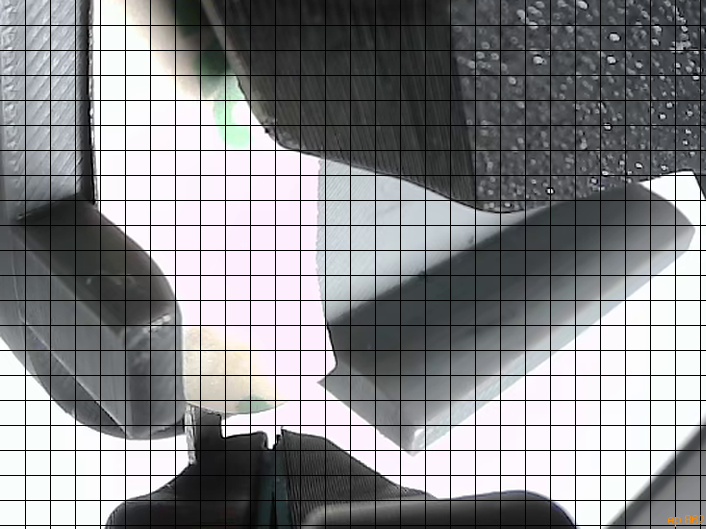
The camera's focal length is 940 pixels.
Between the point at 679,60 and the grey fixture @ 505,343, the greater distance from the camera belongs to the grey fixture @ 505,343.
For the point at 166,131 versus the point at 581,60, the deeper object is the point at 166,131.
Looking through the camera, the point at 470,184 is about 7.9 centimeters away.
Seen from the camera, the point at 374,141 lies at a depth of 8.0 centimeters.
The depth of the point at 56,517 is 19.7 centimeters.
